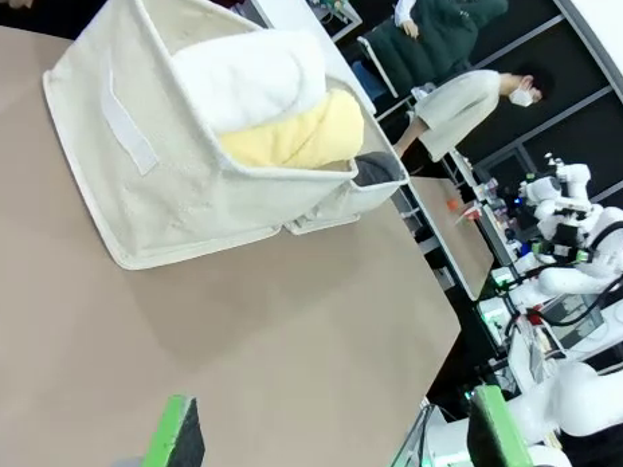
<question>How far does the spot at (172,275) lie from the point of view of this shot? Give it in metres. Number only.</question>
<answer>0.425</answer>
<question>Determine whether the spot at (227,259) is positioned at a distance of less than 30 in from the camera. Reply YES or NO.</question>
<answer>YES.</answer>
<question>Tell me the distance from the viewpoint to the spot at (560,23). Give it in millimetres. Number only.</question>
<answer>3506</answer>
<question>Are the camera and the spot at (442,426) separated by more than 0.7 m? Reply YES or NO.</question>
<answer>YES.</answer>
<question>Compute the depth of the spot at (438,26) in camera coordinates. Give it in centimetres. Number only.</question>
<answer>234.7</answer>
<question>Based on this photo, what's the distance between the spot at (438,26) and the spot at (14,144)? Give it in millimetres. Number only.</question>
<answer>2422</answer>
